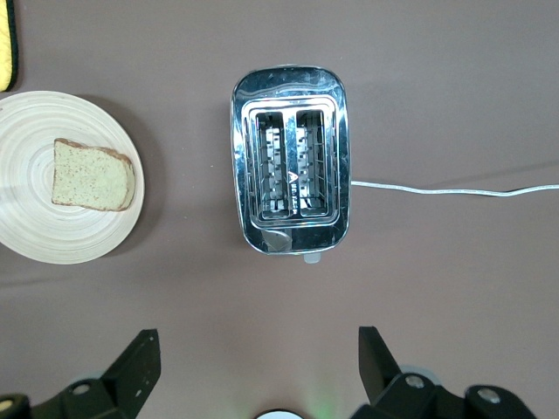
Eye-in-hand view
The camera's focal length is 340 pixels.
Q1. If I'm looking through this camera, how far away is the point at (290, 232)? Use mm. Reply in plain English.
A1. The point at (290, 232) sits about 461 millimetres away.

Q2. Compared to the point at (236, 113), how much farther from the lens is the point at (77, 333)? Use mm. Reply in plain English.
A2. 245 millimetres behind.

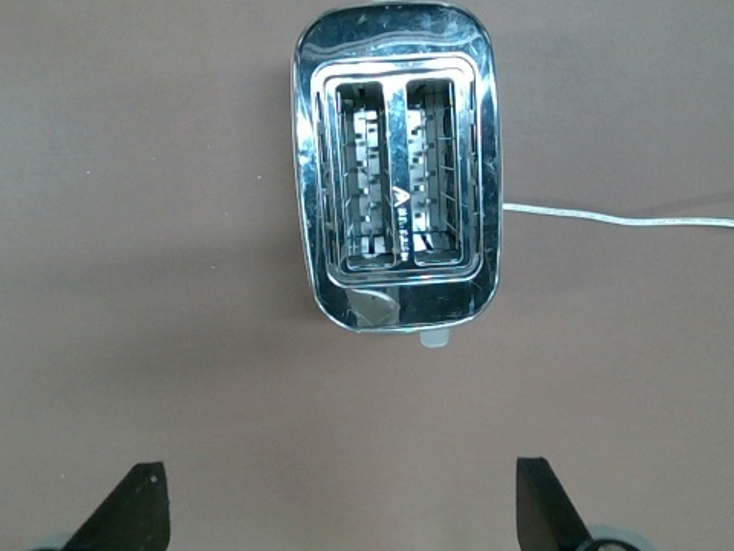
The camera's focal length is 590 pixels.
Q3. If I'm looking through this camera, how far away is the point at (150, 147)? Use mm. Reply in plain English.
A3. The point at (150, 147) sits about 615 millimetres away.

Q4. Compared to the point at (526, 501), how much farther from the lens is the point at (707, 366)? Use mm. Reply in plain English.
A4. 524 millimetres behind.

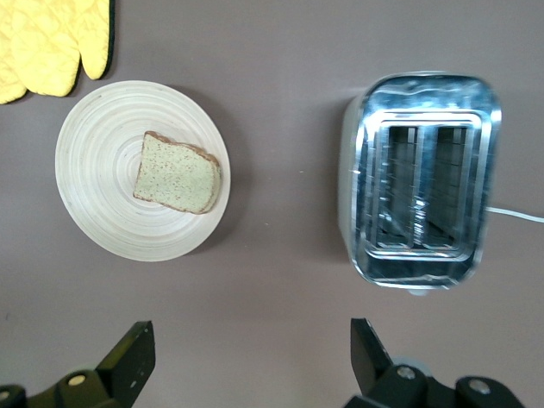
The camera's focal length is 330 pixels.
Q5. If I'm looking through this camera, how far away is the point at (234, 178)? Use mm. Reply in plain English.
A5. The point at (234, 178) sits about 580 millimetres away.

